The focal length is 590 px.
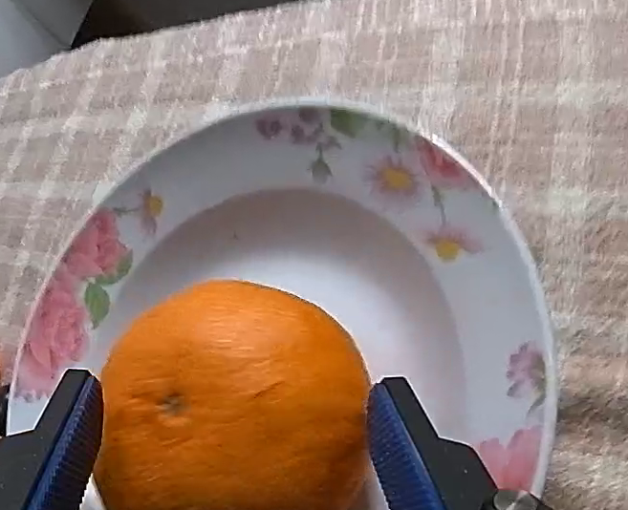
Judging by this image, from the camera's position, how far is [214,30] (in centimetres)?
27.0

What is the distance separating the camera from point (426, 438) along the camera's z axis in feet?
0.33

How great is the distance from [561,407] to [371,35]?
6.06 inches

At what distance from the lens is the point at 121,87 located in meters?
0.28

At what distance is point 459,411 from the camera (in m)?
0.14

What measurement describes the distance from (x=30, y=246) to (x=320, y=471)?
21.8 centimetres

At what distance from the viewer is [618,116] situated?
0.539 feet

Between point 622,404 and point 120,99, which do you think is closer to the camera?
point 622,404

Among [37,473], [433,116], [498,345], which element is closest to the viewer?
[37,473]

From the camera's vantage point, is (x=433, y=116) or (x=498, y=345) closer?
(x=498, y=345)

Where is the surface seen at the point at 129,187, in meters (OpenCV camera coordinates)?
(-0.065, -0.024, 0.202)

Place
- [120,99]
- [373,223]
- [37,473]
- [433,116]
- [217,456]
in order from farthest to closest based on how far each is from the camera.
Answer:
[120,99] → [433,116] → [373,223] → [217,456] → [37,473]

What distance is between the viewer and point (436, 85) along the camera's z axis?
0.20 m

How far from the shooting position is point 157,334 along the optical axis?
0.422 feet

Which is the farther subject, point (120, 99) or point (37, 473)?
point (120, 99)

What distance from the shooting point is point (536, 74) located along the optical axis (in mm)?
183

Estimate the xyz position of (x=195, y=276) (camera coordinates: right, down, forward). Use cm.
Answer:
(-4.1, 0.8, 20.2)

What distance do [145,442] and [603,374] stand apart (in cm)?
11.6

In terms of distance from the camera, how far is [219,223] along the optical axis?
0.20 m

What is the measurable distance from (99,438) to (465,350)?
88 mm

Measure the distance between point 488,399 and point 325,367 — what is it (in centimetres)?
4.1

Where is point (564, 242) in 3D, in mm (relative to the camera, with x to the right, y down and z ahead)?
(73, -3, 161)

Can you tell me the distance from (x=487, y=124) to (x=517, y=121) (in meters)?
0.01
